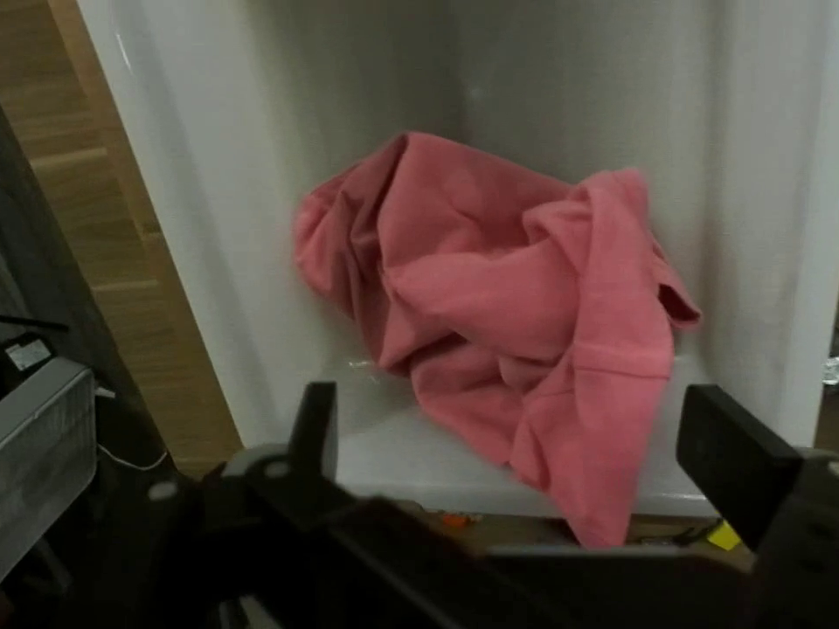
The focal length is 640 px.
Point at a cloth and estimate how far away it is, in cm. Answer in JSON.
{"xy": [497, 276], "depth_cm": 29.7}
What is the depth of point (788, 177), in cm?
23.1
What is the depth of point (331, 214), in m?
0.34
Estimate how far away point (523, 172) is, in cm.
31.8
